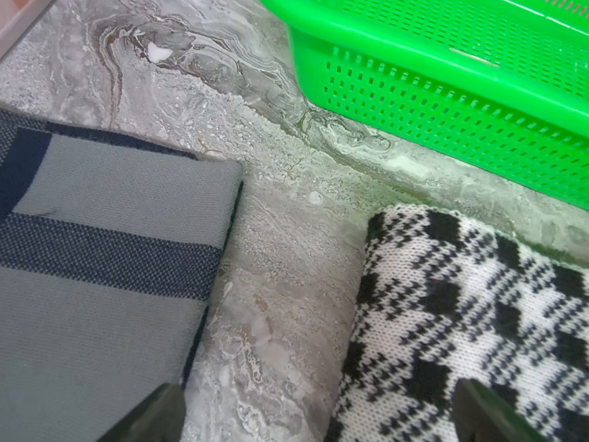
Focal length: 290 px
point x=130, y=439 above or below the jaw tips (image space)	below
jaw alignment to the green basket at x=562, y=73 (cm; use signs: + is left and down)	-23, -9
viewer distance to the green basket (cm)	28
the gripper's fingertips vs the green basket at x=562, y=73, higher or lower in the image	lower
